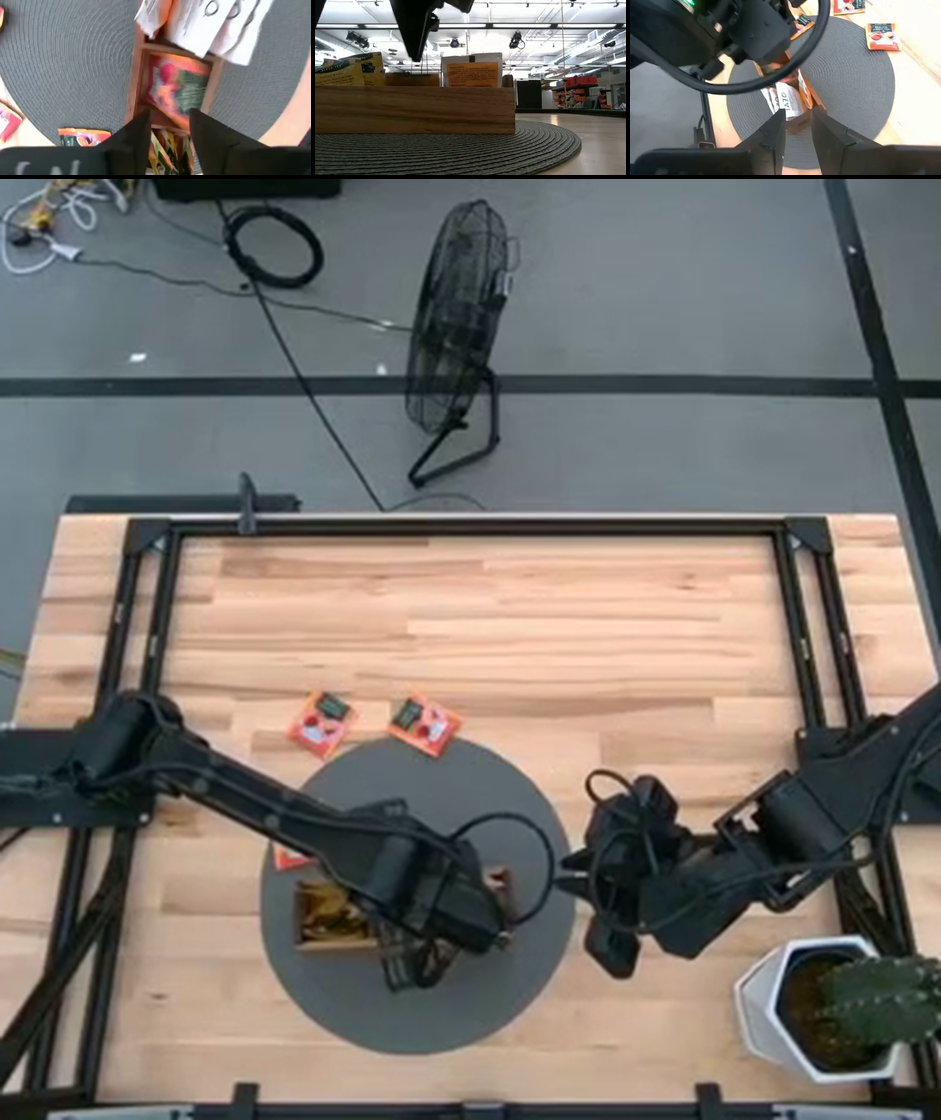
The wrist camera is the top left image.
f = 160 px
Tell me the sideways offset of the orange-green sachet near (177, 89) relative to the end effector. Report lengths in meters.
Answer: right 0.010
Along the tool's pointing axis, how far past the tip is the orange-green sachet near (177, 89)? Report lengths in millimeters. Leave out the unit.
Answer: 48
